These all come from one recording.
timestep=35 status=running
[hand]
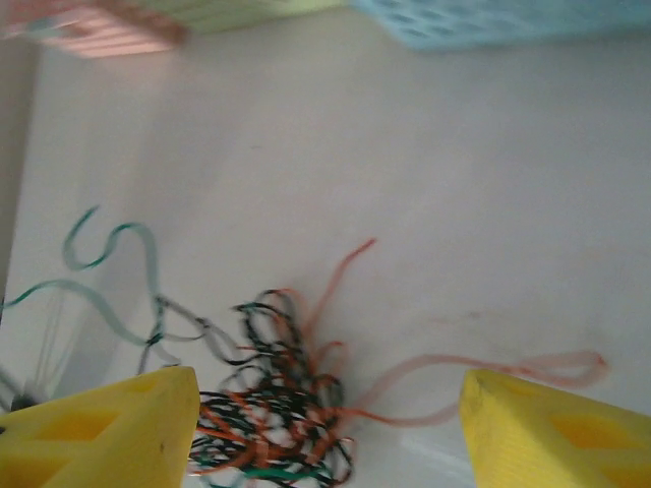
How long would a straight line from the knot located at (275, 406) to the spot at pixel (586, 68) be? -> Approx. 24 cm
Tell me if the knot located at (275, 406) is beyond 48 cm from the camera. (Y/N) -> N
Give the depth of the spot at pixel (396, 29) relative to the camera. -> Approx. 21 cm
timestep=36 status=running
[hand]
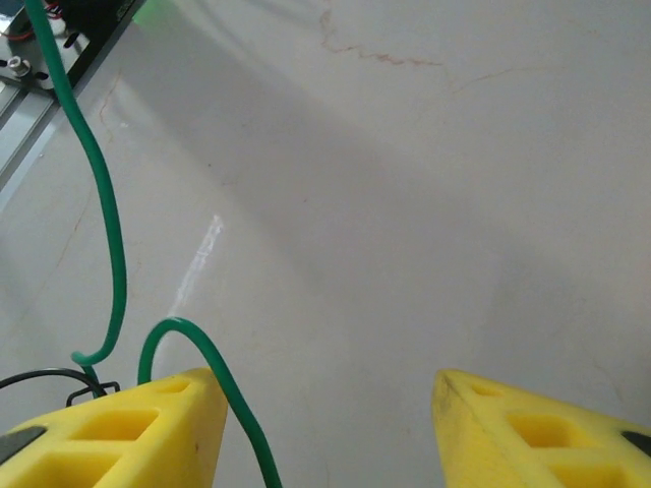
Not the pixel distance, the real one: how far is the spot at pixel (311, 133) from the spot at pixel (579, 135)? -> Approx. 17 cm
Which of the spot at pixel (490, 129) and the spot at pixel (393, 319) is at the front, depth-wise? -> The spot at pixel (393, 319)
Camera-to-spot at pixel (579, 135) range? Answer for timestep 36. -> Approx. 25 cm
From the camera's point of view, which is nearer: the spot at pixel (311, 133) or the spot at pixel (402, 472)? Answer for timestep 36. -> The spot at pixel (402, 472)
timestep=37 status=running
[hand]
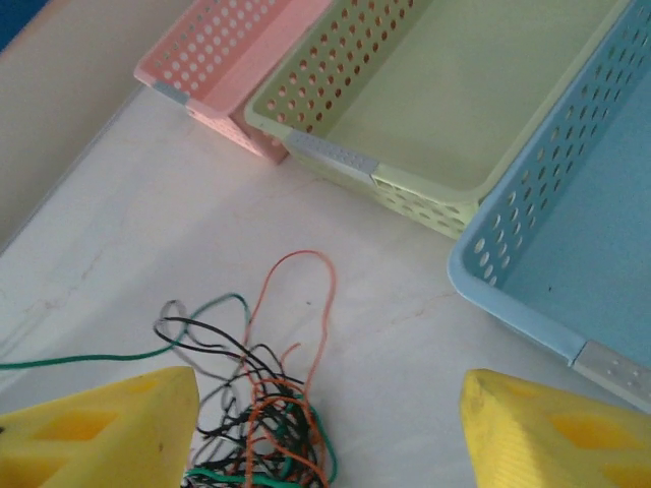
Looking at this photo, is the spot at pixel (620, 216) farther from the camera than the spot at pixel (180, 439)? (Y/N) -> Y
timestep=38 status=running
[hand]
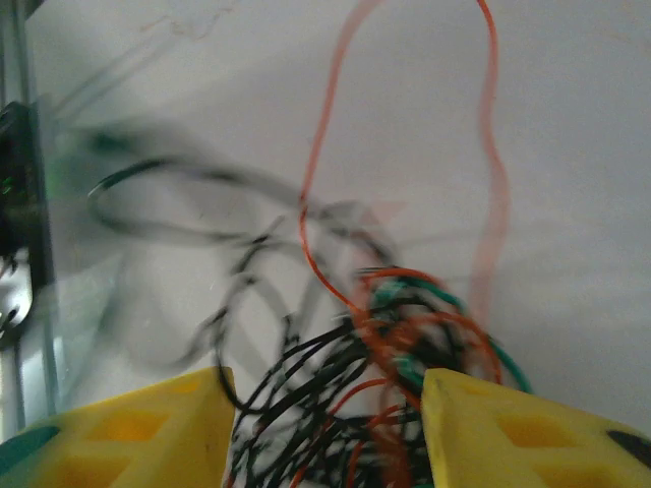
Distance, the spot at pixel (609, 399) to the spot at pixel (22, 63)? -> Approx. 47 cm
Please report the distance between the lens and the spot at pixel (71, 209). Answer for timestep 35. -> Approx. 47 cm
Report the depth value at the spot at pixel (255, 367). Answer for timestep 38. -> Approx. 17 cm
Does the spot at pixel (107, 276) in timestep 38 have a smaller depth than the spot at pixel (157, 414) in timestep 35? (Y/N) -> N
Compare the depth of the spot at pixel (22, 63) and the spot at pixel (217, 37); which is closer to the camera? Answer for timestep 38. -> The spot at pixel (217, 37)
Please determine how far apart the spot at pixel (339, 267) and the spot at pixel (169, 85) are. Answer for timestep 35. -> Approx. 26 cm
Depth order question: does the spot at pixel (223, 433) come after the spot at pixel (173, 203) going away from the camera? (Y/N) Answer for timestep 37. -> N
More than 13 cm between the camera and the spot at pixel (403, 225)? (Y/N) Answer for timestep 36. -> Y
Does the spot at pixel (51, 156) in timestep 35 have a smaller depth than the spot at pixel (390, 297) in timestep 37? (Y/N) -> N
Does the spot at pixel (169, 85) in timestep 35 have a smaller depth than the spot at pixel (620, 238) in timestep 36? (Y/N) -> N
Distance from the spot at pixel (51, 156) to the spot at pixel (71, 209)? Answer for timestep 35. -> Approx. 11 cm
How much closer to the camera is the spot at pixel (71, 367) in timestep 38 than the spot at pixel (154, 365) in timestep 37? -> 13 cm
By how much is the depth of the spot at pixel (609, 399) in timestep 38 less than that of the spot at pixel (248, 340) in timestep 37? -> 20 cm
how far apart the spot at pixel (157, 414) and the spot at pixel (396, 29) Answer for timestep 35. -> Approx. 21 cm
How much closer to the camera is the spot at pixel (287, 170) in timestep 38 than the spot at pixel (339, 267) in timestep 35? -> 6 cm
